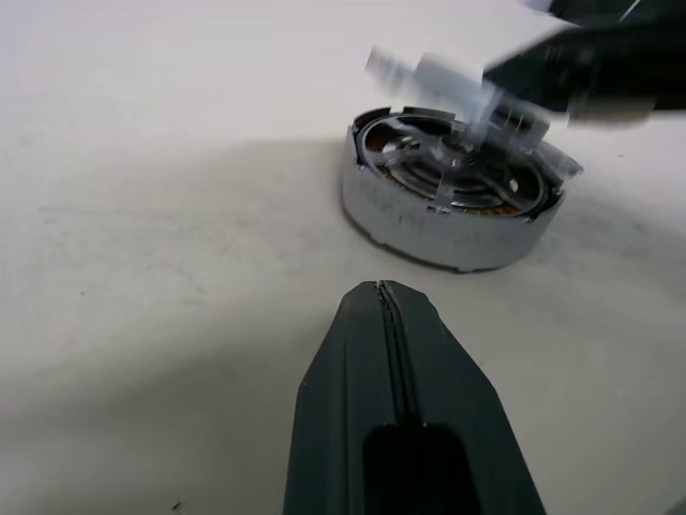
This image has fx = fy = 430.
The difference in camera distance, the rotor at pixel 377,141 minus the housing at pixel 450,209, is 1.2 inches.
Looking through the camera, the spot at pixel 413,387 is about 2.4 inches away.
The estimated depth of the spot at pixel 59,295 from the camera is 4.8 inches.
In camera coordinates, the spot at pixel 209,254 has a depth of 5.7 inches.
The distance between the lens and the spot at pixel 453,87 is 6.6 inches.
The scene depth at the spot at pixel 268,167 is 7.5 inches.
